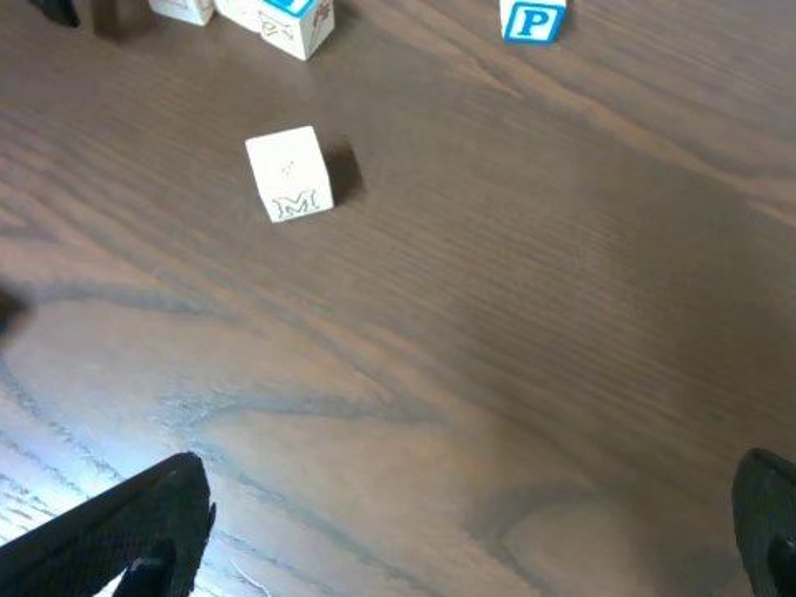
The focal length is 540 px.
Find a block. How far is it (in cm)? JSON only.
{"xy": [286, 155], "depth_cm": 23.9}
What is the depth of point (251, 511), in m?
0.222
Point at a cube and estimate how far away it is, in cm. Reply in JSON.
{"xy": [299, 30], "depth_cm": 26.8}
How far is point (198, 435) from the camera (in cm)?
22.8
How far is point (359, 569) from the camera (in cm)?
22.2
